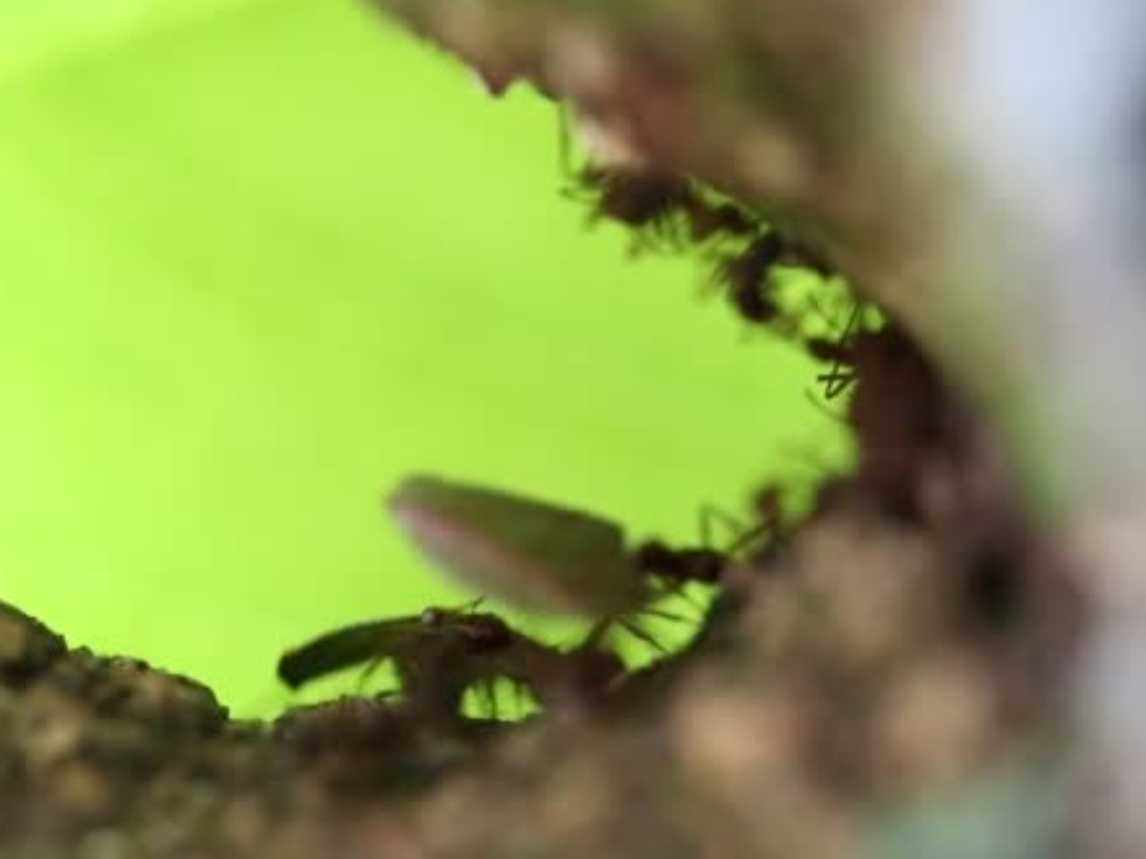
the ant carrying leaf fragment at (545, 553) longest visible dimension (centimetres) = 1.7
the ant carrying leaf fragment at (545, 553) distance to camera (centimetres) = 17.2
